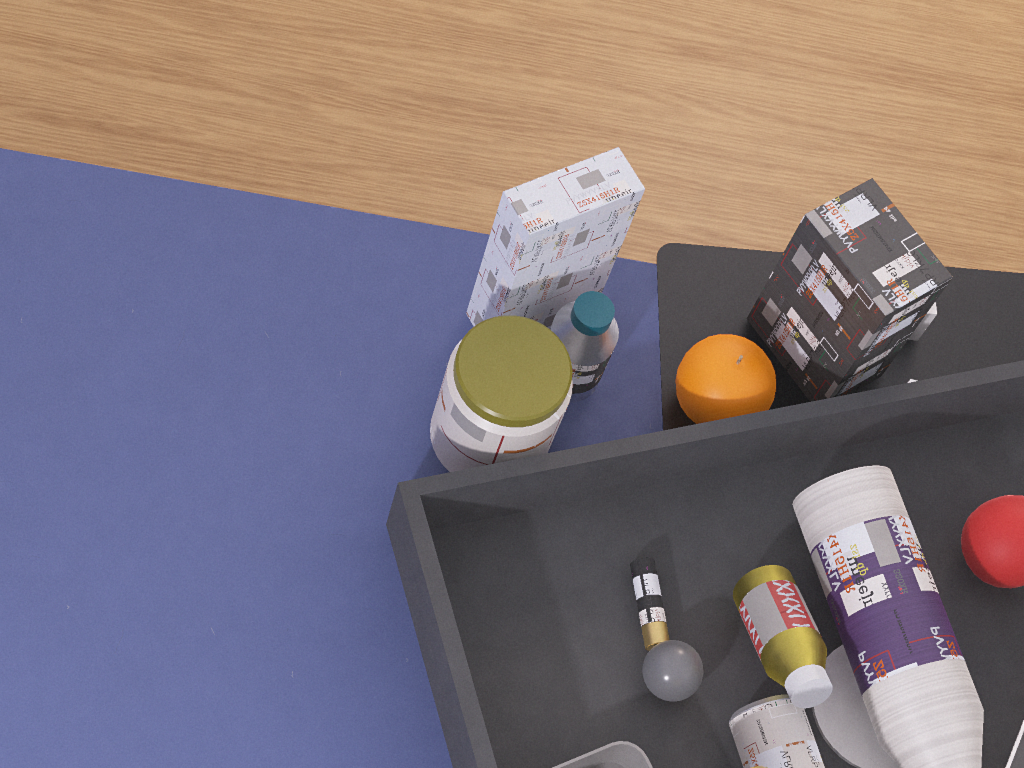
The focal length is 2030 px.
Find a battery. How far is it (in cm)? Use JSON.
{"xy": [649, 602], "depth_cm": 145.4}
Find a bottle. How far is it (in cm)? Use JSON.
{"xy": [784, 634], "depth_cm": 140.6}
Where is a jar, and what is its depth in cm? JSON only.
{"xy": [501, 394], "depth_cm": 140.2}
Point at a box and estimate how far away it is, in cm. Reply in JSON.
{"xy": [847, 293], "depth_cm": 146.0}
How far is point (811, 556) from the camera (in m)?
1.477
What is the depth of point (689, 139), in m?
2.452
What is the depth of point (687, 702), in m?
1.444
